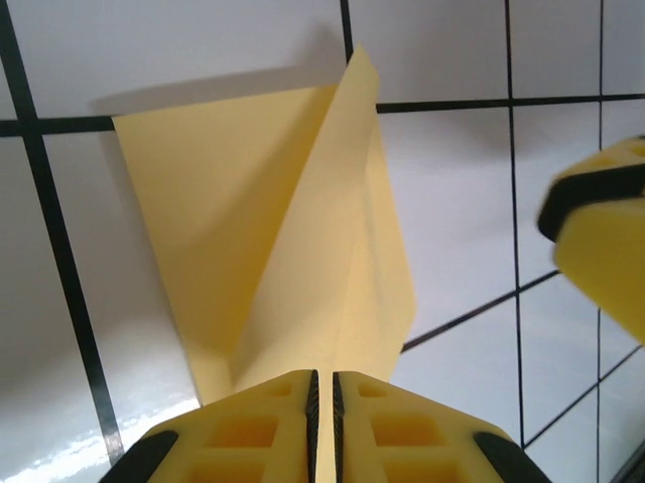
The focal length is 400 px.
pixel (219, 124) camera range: 11.9 centimetres
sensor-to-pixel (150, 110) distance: 10.8 centimetres
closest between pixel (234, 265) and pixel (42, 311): Pixel (42, 311)
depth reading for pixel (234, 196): 12.4 centimetres
